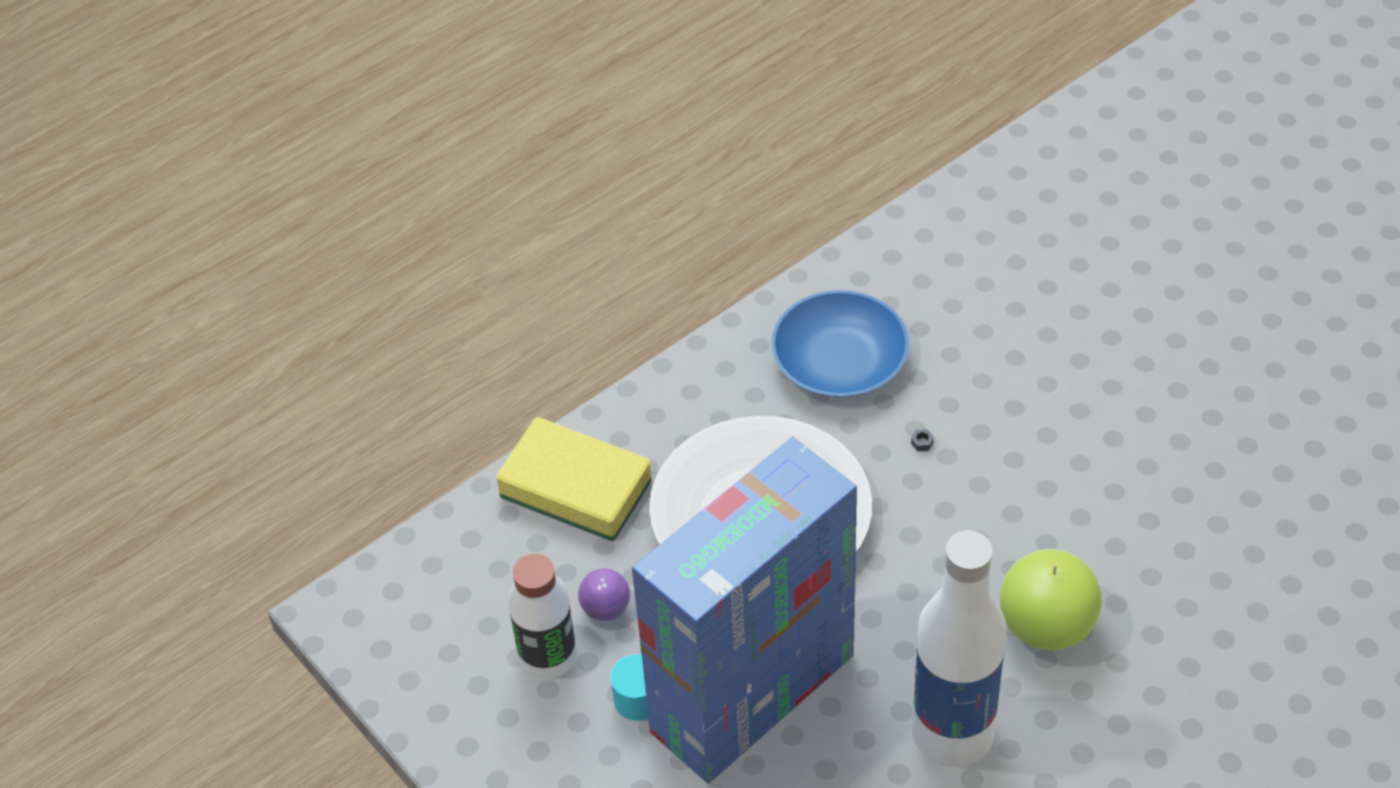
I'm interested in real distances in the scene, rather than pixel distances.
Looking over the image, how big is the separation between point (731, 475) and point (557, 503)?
0.142 m

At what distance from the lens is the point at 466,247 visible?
2998 mm

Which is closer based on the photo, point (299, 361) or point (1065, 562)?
point (1065, 562)

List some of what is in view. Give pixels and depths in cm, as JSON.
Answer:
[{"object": "bottle", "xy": [541, 618], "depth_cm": 169.4}, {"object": "nut", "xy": [922, 435], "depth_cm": 187.9}]

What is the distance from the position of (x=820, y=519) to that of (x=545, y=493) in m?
0.321

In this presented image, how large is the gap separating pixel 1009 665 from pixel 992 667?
147 mm

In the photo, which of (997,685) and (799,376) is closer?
(997,685)

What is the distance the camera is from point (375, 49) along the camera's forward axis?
10.611ft

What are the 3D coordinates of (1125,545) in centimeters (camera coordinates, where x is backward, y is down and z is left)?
(-181.0, 11.7, -32.7)

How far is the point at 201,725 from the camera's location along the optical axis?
8.438ft

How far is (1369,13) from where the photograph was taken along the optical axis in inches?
85.37

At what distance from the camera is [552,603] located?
1.693 meters

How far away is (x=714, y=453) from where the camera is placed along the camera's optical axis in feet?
6.119

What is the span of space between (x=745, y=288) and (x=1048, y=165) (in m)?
0.909

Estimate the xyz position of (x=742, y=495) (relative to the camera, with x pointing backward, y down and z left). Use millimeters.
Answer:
(-1588, 68, -29)

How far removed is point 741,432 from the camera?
1872 mm

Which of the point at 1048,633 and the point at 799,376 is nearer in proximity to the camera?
the point at 1048,633

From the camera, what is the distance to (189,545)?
2.724 metres
